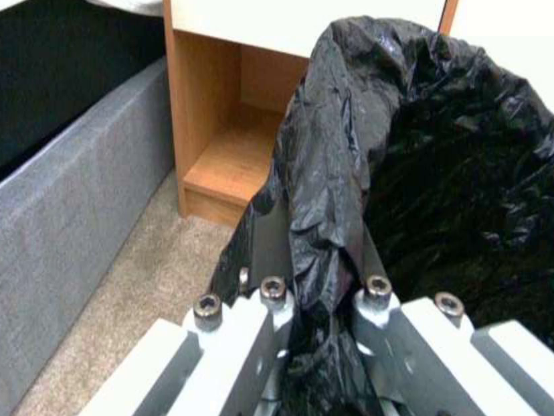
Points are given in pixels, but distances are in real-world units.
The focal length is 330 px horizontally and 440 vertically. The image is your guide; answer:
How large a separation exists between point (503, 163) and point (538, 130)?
0.067 feet

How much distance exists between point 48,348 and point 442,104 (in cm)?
50.9

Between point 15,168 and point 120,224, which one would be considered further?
point 120,224

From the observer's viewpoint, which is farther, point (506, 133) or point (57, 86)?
point (57, 86)

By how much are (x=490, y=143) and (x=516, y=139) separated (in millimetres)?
13

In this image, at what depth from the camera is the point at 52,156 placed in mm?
427

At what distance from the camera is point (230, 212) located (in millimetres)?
636

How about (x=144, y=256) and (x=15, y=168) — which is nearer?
(x=15, y=168)

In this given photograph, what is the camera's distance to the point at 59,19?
412 millimetres

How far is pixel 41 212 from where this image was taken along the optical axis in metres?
0.40

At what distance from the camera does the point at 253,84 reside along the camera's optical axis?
829 millimetres

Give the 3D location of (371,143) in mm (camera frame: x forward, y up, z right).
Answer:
(130, 19, 37)

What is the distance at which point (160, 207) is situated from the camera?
66.5 cm

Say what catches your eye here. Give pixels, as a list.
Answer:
- trash bin (462, 172)

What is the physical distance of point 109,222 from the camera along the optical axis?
531 mm

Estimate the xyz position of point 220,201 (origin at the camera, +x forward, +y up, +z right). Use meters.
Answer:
(0.631, 0.009, -0.109)

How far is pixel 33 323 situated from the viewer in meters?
0.41

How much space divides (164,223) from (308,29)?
15.35 inches
